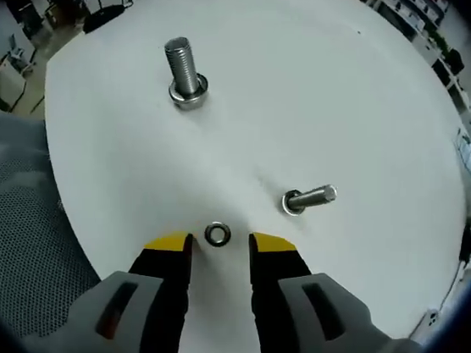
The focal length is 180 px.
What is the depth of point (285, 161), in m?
0.145
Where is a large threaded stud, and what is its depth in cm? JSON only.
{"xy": [183, 72], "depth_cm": 13.0}
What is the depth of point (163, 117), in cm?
16.6
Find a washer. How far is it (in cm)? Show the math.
Position in the image: (218, 234)
Opposite edges: (204, 234), (231, 234)
Apparent span = 231 − 204 = 27 px
True span ≈ 2.0 cm
Distance = focal length × true span / apparent span = 180 × 2.0 / 27 = 13.3 cm
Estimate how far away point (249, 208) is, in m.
0.134
